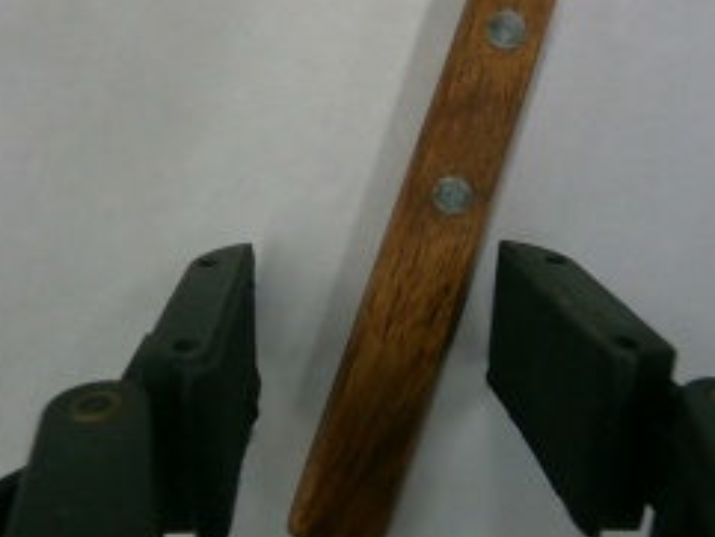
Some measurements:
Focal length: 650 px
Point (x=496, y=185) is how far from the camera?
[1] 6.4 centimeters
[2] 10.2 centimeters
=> 2
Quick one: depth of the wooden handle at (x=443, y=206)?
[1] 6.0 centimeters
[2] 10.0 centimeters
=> 2
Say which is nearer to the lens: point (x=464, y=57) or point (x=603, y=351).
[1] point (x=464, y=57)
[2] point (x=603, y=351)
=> 2
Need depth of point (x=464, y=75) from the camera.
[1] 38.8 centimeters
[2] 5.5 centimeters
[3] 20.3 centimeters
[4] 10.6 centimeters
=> 4
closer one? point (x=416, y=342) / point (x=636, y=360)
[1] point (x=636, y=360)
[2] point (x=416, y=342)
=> 1
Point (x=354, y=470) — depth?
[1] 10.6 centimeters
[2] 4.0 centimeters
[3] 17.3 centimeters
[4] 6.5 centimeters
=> 1
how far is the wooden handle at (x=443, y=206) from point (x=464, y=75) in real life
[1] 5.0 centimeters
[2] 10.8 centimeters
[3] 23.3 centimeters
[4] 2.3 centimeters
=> 4
